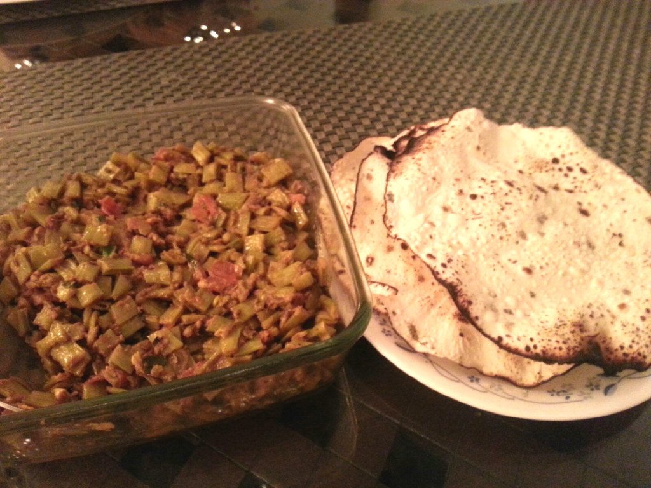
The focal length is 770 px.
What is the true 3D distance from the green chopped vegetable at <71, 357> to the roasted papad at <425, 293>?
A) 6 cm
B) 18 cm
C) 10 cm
B
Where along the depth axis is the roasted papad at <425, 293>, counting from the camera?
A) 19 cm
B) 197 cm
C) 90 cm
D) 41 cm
D
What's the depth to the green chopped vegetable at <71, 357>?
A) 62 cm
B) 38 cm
B
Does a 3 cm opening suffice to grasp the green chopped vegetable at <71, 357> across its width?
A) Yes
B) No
A
